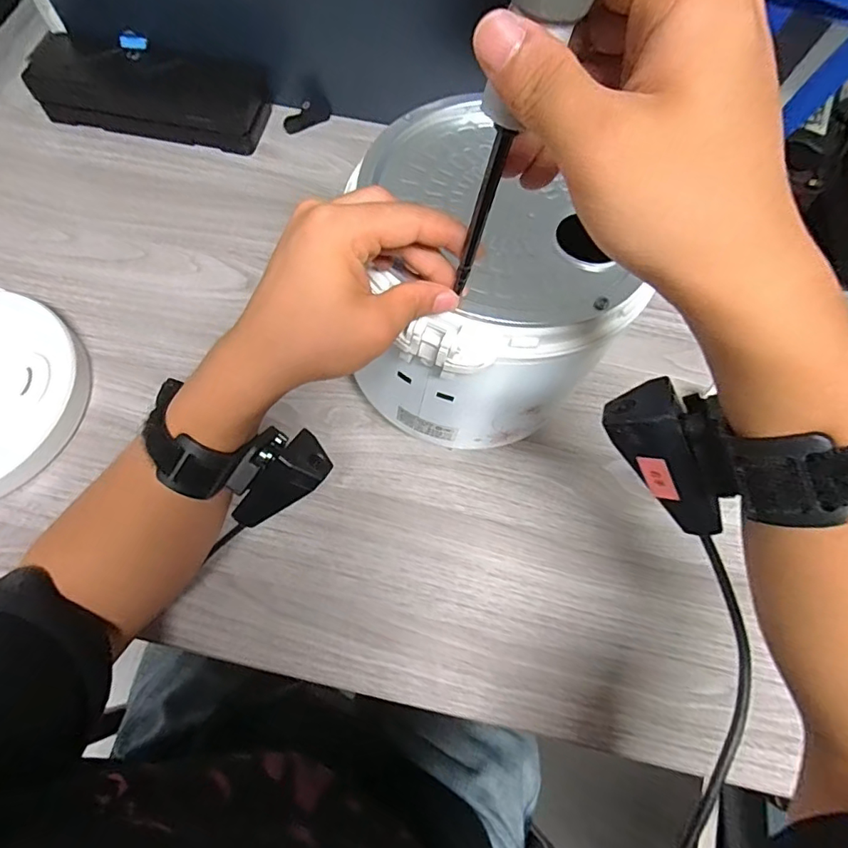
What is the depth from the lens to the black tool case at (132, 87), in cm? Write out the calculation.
Edge pixels: (24, 70), (270, 113)
Real span parallel to the image plane: about 28.0 cm
Span in the image = sqrt((270 - 24)^2 + (113 - 70)^2) = 250 px
Focal length: about 520 px
Distance = focal length * real span / span in the image = 520 * 28.0 / 250 = 58.2 cm
